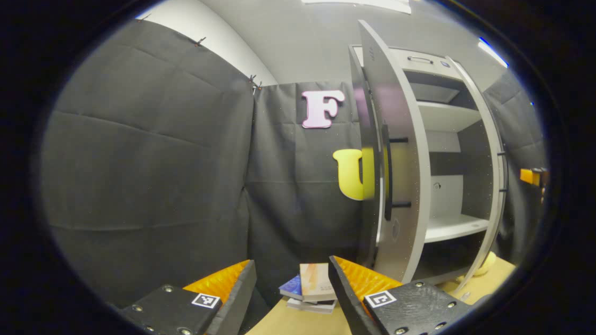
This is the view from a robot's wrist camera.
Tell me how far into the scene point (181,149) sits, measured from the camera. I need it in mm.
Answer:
659 millimetres
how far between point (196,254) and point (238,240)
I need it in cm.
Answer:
31.2 centimetres
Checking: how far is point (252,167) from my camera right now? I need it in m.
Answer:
1.077 metres
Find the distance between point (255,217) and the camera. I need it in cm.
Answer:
100.9 centimetres
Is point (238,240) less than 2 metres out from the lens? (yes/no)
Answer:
yes
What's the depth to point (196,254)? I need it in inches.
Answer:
24.6 inches
